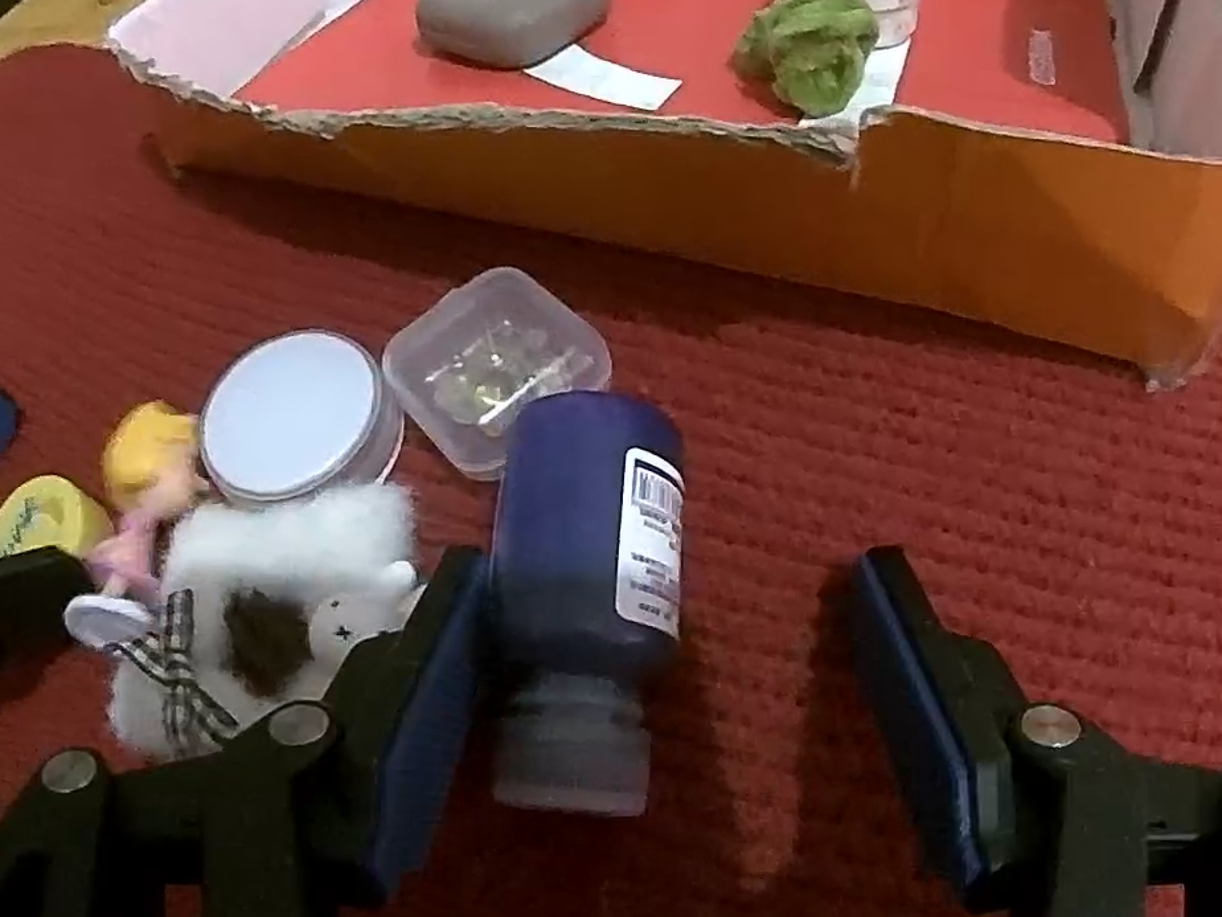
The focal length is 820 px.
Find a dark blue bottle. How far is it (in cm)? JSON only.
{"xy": [590, 495], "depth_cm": 10.8}
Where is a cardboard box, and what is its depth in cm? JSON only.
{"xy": [1104, 208], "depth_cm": 11.0}
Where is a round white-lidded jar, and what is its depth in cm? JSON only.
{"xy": [303, 417], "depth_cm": 13.9}
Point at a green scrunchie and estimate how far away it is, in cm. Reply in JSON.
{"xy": [810, 41], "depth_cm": 18.1}
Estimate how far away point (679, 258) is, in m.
0.171
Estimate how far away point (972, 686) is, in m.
0.080
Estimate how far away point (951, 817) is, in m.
0.065
